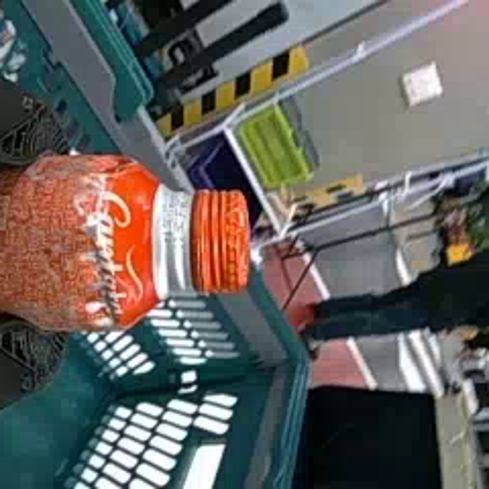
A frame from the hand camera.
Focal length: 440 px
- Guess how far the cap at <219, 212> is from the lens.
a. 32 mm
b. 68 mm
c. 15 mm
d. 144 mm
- d
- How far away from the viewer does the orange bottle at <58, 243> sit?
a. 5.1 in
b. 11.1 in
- a
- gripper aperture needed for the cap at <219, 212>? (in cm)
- 1.9 cm
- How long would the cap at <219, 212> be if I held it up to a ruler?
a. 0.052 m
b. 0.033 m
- b
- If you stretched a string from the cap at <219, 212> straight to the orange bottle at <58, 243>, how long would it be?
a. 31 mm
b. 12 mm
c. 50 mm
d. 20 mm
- c
